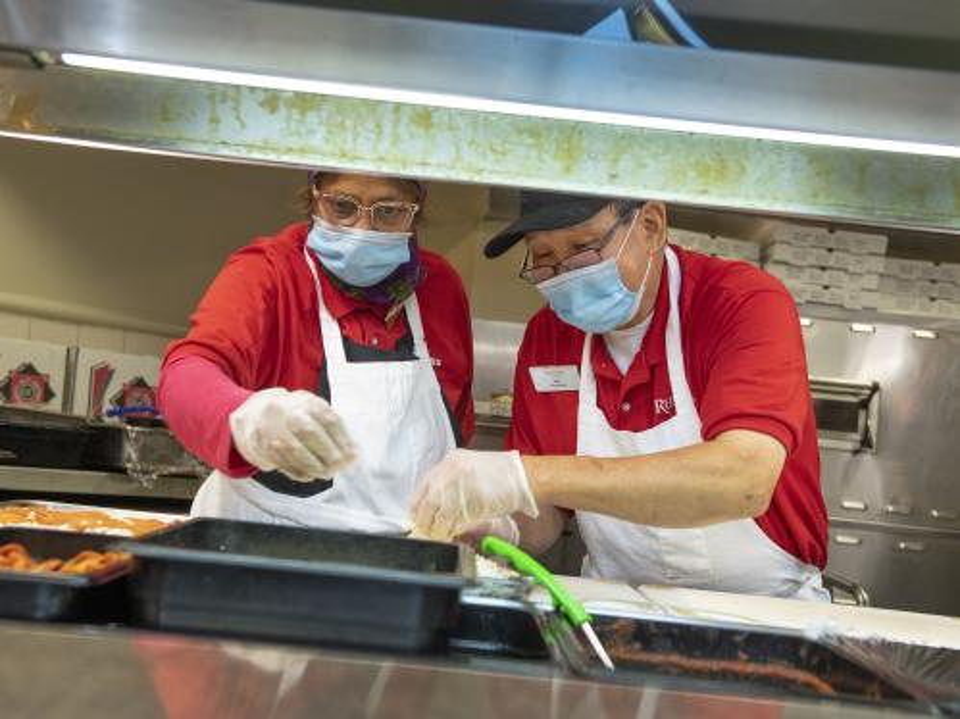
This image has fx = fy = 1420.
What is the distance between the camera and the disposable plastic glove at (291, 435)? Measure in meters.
roughly 2.017 m
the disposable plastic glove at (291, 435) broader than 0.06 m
yes
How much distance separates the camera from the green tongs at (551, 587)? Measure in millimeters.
roughly 1891 mm
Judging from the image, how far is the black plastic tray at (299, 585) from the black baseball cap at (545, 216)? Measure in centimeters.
roughly 95.4 cm
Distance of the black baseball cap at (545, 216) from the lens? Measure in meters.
roughly 2.408 m
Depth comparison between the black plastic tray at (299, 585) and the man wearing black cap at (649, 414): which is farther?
the man wearing black cap
